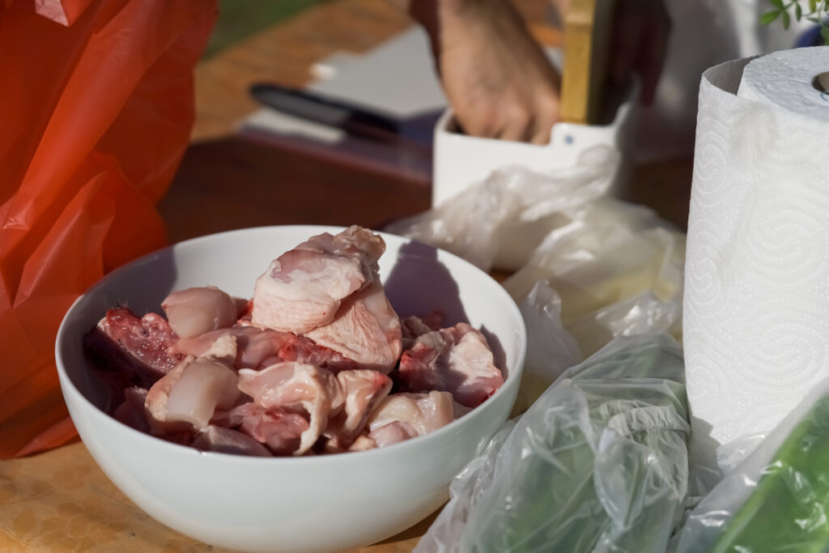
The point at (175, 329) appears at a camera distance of 71.6 centimetres.
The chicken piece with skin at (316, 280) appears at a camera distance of 67.7 centimetres.
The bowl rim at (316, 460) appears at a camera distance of 61.9 centimetres.
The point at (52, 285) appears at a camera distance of 74.9 centimetres.
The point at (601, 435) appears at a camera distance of 64.2 centimetres.
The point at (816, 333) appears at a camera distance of 63.4 centimetres.
